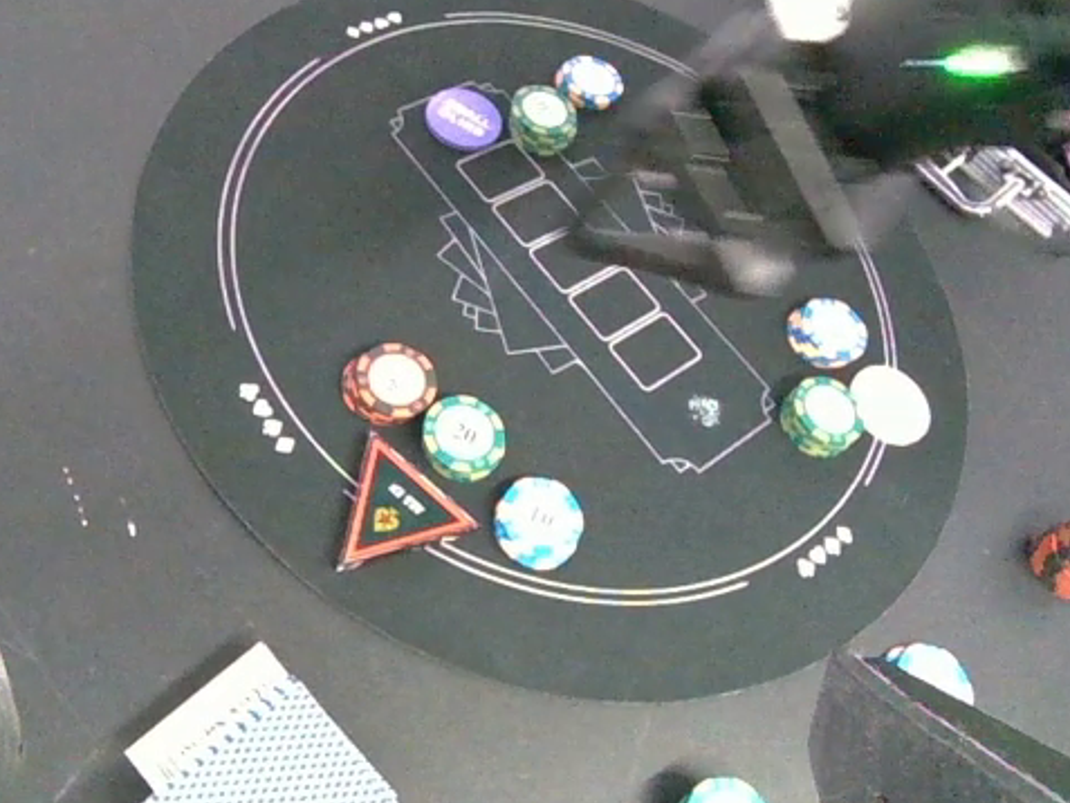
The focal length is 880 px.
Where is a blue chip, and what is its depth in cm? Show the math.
Location: (539, 519)
Edge pixels: (497, 502), (577, 542)
Apparent span = sqrt((577 - 497)^2 + (542 - 502)^2) = 89 px
True span: about 4.2 cm
Depth = focal length * true span / apparent span = 880 * 4.2 / 89 = 41.5 cm
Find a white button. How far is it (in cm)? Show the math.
Location: (889, 404)
Edge pixels: (872, 366), (911, 444)
Apparent span = sqrt((911 - 872)^2 + (444 - 366)^2) = 87 px
True span: about 4.8 cm
Depth = focal length * true span / apparent span = 880 * 4.8 / 87 = 48.6 cm
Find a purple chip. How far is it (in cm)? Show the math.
Location: (467, 115)
Edge pixels: (437, 92), (489, 145)
Apparent span = sqrt((489 - 437)^2 + (145 - 92)^2) = 74 px
True span: about 4.6 cm
Depth = focal length * true span / apparent span = 880 * 4.6 / 74 = 54.7 cm
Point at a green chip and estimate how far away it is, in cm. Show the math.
Location: (467, 434)
Edge pixels: (464, 395), (464, 483)
Apparent span = 483 - 395 = 88 px
True span: about 4.3 cm
Depth = focal length * true span / apparent span = 880 * 4.3 / 88 = 43.0 cm
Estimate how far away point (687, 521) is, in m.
0.439
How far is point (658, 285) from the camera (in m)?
0.505
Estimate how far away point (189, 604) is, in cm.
37.9
